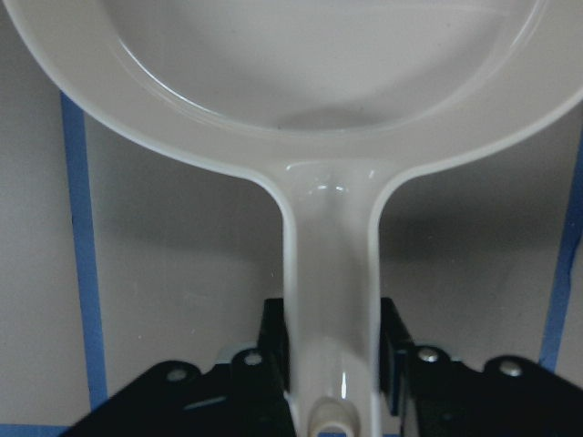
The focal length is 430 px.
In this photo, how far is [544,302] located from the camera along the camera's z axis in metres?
0.22

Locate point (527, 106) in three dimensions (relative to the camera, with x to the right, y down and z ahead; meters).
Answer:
(0.081, -0.039, 0.149)

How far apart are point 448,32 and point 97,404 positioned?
25.0cm

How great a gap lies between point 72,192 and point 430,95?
169mm

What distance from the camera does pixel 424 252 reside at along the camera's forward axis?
0.21 meters

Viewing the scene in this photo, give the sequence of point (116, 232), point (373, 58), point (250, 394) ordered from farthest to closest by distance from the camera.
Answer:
1. point (116, 232)
2. point (373, 58)
3. point (250, 394)

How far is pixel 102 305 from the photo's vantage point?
21.2cm

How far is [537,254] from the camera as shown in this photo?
21.0 centimetres

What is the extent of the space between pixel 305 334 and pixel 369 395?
1.12 inches

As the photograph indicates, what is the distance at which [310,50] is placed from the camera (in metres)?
0.18

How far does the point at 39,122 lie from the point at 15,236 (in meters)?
0.06

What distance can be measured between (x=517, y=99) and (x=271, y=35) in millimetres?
100

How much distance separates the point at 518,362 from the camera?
103mm

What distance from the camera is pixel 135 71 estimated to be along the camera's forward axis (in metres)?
0.18

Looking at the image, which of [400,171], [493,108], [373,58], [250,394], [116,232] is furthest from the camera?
[116,232]

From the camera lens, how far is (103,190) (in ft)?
0.66

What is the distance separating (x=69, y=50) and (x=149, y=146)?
0.159 ft

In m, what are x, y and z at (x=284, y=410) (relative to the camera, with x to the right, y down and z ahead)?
(-0.003, 0.041, 0.091)

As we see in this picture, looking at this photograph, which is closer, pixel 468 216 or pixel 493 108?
pixel 493 108

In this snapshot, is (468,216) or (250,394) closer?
(250,394)

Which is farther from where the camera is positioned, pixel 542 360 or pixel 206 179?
pixel 542 360

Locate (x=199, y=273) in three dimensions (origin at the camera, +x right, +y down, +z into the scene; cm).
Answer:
(-4.9, 2.8, 21.0)

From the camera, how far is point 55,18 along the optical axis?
15.0cm
